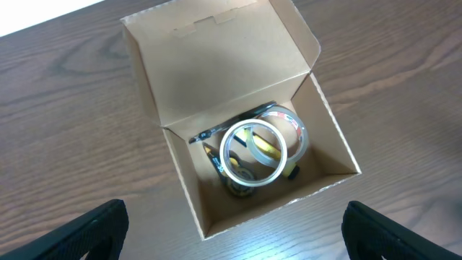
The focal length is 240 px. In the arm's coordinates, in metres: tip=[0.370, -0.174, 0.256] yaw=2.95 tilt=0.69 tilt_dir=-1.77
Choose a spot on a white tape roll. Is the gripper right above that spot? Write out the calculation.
White tape roll: at (249, 123)
Where the gripper would land: (229, 193)
Error right in the picture ≈ 0.024 m
Error up in the picture ≈ 0.094 m
Picture right, in the arm's axes = (cos(yaw), sin(yaw)) = (cos(2.95), sin(2.95)) = (-0.982, 0.190)
Picture up, in the arm's axes = (-sin(yaw), cos(yaw)) = (-0.190, -0.982)
Move = error right · picture right + error up · picture up = 0.024 · (-0.982, 0.190) + 0.094 · (-0.190, -0.982) = (-0.041, -0.088) m
Target = tip + move = (0.370, -0.174) + (-0.041, -0.088) = (0.329, -0.262) m
Length of the move = √((-0.041)² + (-0.088)²) = 0.097 m
Lined up (within 0.02 m)? 0.097 ≥ 0.02, so no
